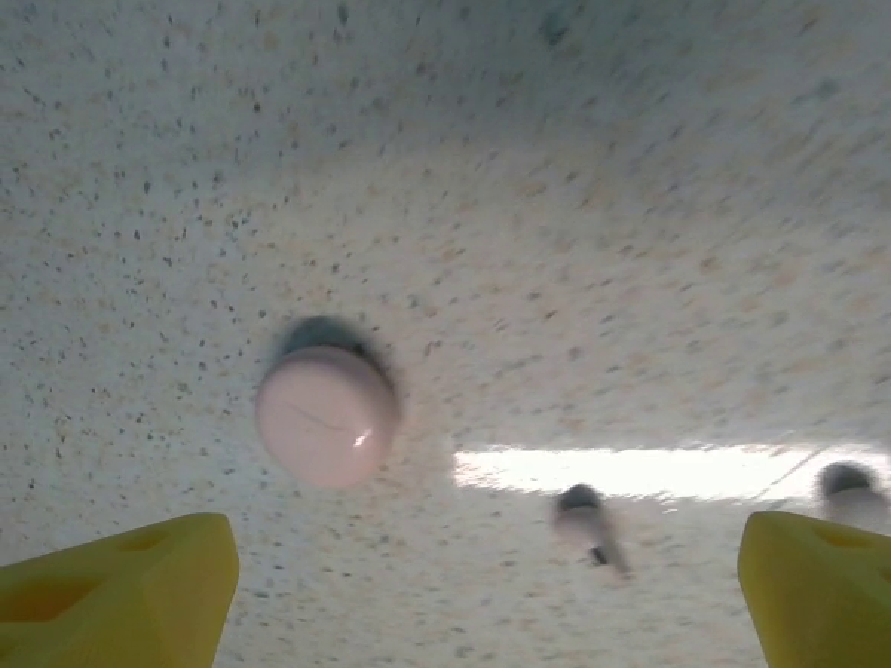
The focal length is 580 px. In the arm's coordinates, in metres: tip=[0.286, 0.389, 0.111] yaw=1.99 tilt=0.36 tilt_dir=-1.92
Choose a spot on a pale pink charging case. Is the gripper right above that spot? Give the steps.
Pale pink charging case: pixel (328, 408)
Spot straight below the gripper: (563, 373)
Offset right in the image ≈ -0.073 m
Offset up in the image ≈ -0.011 m
Image right, in the arm's axes = (cos(yaw), sin(yaw)) = (cos(1.99), sin(1.99)) = (-0.407, 0.913)
Image up, in the arm's axes = (-sin(yaw), cos(yaw)) = (-0.913, -0.407)
Move = offset right * image right + offset up * image up = -0.073 * (-0.407, 0.913) + (-0.011) * (-0.913, -0.407) = (0.040, -0.062) m
New position = tip + move = (0.286, 0.389) + (0.040, -0.062) = (0.326, 0.327) m
Distance to move = sqrt(0.040^2 + (-0.062)^2) = 0.074 m
Lined up (within 0.02 m)? 0.074 >= 0.02, so no
